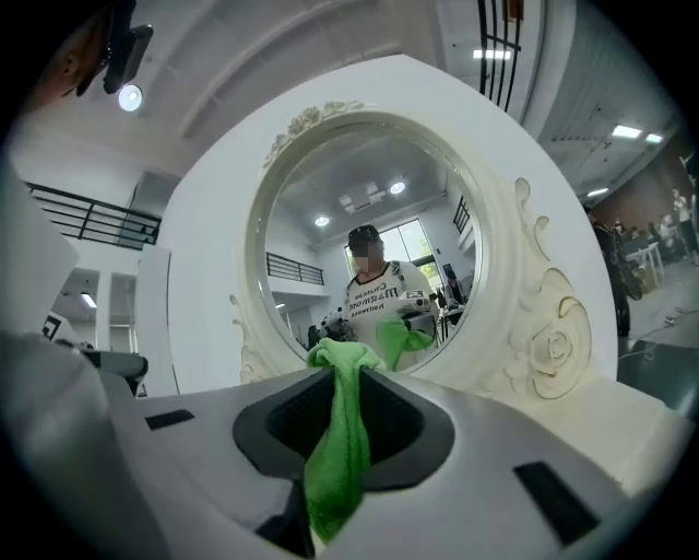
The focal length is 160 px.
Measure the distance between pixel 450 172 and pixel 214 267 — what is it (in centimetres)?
68.1

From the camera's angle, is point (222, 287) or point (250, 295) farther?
point (222, 287)

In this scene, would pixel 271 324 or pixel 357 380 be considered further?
pixel 271 324

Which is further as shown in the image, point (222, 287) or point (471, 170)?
point (222, 287)

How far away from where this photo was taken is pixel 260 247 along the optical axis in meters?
0.377

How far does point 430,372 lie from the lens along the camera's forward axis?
177 mm

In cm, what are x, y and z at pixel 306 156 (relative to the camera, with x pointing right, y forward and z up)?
(-12.7, 39.1, 35.8)

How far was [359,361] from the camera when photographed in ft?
0.359

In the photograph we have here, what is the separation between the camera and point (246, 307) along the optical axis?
1.050ft

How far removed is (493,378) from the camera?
151 millimetres

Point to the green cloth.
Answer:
[342,438]

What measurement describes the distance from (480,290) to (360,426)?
198mm

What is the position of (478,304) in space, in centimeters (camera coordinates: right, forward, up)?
(15.5, 16.9, -2.6)

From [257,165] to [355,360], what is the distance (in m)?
0.638

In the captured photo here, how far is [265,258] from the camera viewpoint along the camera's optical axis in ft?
1.236

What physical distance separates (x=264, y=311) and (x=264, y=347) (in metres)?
0.079

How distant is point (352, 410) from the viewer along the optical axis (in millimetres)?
96

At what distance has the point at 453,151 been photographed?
19.1 centimetres
